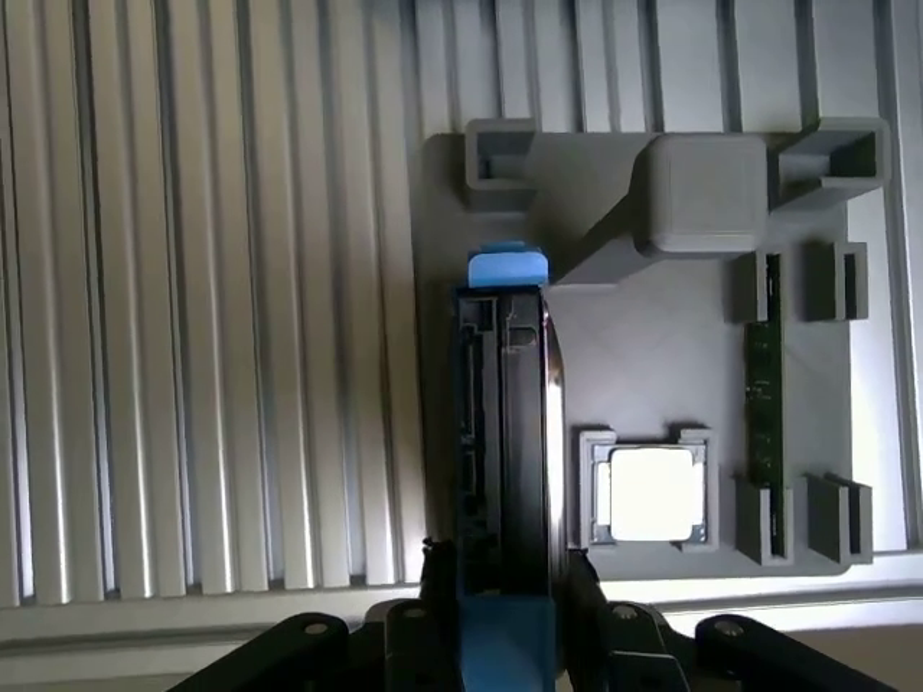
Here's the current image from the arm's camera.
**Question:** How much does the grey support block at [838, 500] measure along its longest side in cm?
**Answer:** 3.7 centimeters

